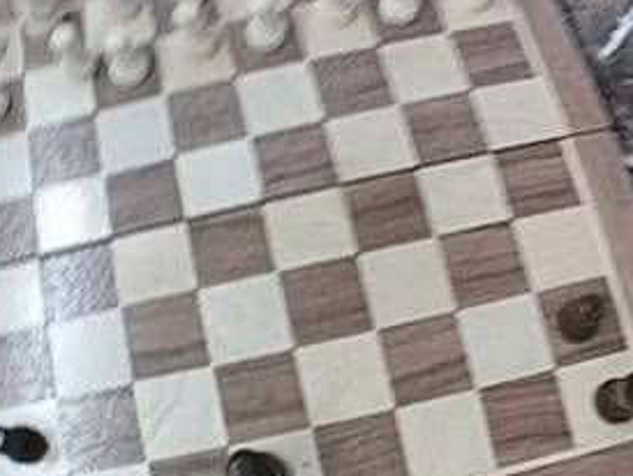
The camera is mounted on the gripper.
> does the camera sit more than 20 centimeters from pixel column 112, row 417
yep
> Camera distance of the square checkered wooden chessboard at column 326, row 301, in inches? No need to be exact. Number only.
11
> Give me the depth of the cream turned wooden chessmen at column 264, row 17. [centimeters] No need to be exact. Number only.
33
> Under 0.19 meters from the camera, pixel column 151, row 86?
nope
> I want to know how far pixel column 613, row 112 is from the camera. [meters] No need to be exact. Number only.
0.34
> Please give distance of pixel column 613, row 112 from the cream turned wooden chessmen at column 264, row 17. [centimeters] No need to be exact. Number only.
16
